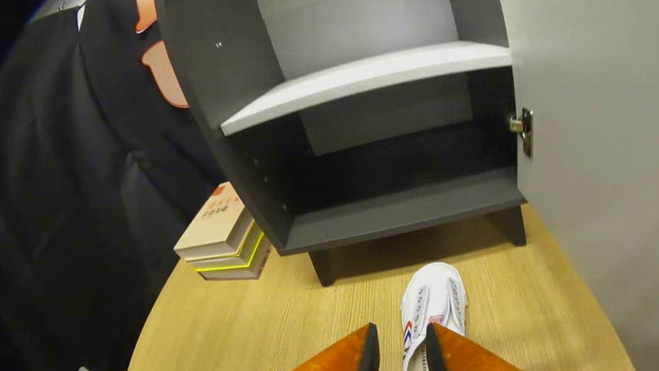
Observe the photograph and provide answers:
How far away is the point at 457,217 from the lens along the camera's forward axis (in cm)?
34.5

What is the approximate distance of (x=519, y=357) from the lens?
0.236m

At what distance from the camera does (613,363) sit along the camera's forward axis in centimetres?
15.5

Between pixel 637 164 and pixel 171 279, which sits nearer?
pixel 637 164

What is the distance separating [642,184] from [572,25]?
0.433 ft

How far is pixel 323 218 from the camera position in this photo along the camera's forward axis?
1.417 ft

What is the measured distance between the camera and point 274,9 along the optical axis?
48.8 centimetres

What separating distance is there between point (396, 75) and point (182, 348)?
2.076ft

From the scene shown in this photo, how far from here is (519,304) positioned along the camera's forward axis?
0.298 m

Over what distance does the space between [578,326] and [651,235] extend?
0.237 meters

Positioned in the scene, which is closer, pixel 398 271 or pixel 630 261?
pixel 630 261

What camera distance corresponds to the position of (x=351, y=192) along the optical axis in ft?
1.539

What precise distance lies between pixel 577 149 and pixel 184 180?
1.105m

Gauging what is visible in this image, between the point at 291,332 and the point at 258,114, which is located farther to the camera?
the point at 291,332

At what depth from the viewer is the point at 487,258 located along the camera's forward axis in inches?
15.27

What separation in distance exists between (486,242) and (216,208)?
54.6 cm

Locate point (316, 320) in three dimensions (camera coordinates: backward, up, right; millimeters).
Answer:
(-416, -233, -30)

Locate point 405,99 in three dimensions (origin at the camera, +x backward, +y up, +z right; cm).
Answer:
(-56.5, 20.0, 14.4)

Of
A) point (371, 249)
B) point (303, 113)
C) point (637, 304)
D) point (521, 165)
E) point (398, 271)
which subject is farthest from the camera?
point (303, 113)

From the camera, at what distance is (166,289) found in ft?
2.129

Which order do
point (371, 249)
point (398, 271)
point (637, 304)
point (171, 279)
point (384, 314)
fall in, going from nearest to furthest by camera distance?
point (637, 304)
point (384, 314)
point (398, 271)
point (371, 249)
point (171, 279)

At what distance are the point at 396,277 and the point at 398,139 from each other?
1.053 ft

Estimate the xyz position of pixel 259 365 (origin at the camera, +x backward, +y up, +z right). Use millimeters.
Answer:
(-373, -305, -128)
